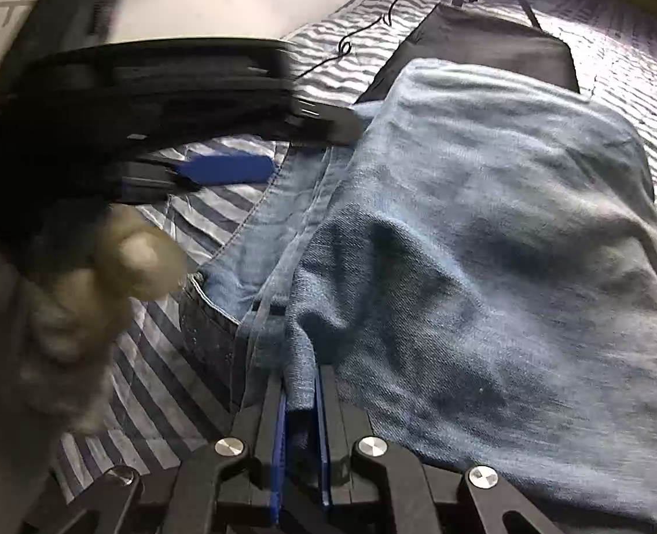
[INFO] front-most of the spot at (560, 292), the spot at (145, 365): The spot at (560, 292).
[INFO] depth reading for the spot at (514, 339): 13 cm.
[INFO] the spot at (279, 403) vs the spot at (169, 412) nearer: The spot at (279, 403).
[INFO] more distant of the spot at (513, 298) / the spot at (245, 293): The spot at (245, 293).
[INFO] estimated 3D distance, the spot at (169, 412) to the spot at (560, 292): 21 cm.
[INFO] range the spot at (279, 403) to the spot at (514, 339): 10 cm.
